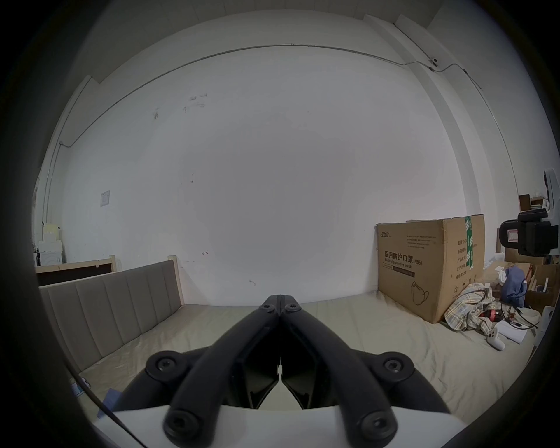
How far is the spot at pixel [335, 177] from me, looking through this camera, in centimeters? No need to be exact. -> 112
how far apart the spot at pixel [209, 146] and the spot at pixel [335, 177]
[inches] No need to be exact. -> 40
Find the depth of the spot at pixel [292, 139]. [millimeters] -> 1134
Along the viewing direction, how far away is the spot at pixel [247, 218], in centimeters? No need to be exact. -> 112
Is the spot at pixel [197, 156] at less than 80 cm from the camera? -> no
